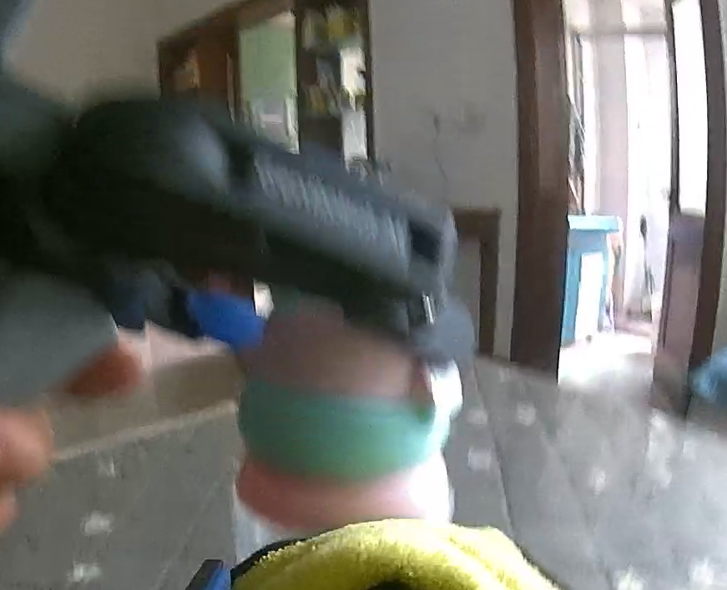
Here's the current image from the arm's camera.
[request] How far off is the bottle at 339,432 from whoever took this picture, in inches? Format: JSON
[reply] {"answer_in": 8.1}
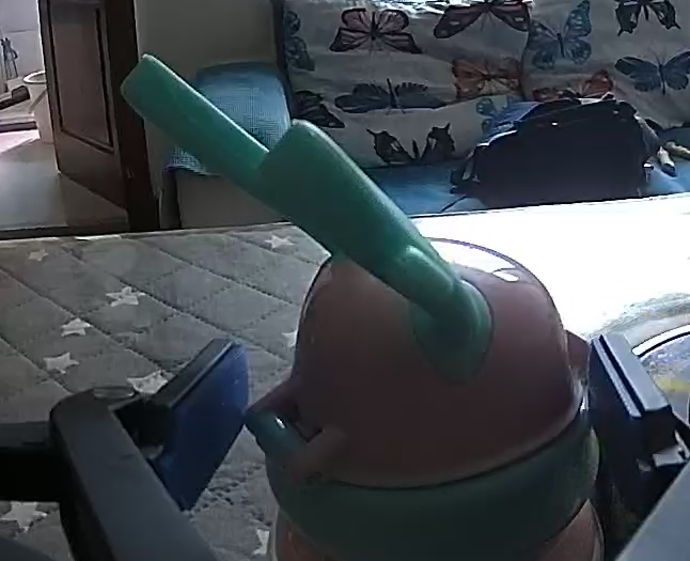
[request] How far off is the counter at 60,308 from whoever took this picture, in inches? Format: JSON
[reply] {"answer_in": 22.9}
